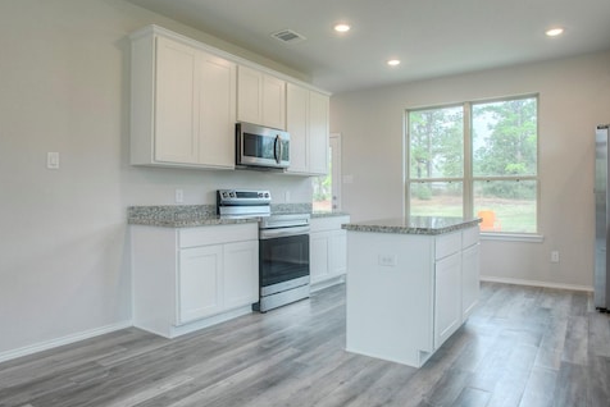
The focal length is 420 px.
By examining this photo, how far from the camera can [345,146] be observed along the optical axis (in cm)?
628

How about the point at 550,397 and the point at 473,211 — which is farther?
the point at 473,211

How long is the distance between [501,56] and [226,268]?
148 inches

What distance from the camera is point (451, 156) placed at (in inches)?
214

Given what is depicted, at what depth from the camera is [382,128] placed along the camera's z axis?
592cm

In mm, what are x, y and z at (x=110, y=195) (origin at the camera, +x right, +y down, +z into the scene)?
(-1507, -68, 3292)

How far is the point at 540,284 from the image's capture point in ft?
15.6

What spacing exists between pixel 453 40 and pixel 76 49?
11.0 feet

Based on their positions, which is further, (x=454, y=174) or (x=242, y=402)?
(x=454, y=174)

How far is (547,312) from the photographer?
3.67 metres

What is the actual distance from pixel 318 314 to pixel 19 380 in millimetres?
2158

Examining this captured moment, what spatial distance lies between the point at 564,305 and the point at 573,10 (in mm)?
2659

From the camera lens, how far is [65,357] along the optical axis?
9.20ft

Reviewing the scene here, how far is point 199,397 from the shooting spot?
2.24 metres

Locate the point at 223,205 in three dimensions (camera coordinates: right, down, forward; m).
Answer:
(-0.78, 0.01, 4.04)

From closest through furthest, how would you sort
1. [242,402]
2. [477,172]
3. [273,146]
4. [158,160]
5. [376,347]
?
[242,402] → [376,347] → [158,160] → [273,146] → [477,172]

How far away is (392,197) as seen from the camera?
585 cm

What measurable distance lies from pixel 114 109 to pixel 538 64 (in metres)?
4.55

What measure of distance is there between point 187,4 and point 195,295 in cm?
234

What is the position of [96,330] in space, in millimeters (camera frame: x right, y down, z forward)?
(-1567, 960, 3230)

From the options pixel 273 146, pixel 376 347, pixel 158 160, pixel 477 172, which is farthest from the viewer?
pixel 477 172

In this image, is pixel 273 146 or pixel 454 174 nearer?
pixel 273 146

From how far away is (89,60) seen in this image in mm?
3143
